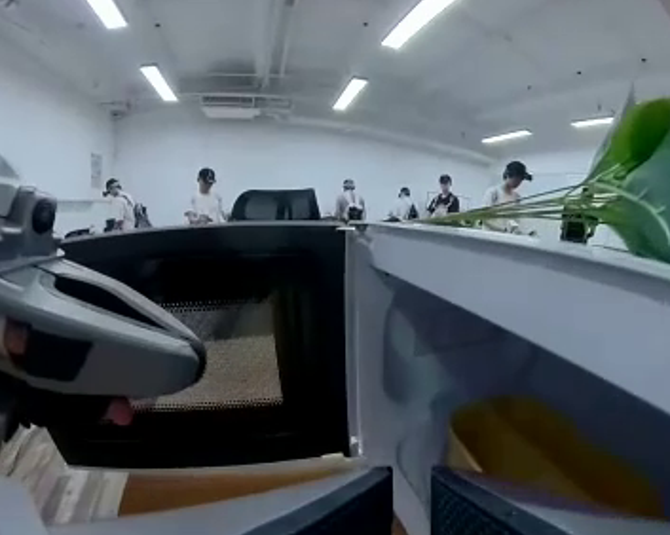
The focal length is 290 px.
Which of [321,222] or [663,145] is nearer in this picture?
[663,145]

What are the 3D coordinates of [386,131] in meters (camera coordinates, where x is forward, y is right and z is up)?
(5.173, 0.837, 2.529)

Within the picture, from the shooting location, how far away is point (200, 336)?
256 mm

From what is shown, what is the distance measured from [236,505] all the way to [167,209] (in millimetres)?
5492

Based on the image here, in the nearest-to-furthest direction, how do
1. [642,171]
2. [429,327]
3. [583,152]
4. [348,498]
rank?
[348,498]
[642,171]
[429,327]
[583,152]

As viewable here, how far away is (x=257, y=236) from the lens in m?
0.230

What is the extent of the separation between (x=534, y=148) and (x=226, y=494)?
6367 mm

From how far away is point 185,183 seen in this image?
479.9 cm

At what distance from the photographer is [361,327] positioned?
24.6 centimetres

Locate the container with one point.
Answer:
(555, 458)

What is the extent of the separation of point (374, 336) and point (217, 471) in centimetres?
22.3

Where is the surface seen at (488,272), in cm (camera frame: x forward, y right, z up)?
(9.5, 5.6, 0.0)

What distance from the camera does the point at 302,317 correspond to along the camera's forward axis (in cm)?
25.0

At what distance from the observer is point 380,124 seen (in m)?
5.160

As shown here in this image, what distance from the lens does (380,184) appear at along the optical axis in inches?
202.04

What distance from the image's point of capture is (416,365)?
0.293 metres

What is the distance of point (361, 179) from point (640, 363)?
531.4cm

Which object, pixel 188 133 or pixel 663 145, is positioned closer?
pixel 663 145
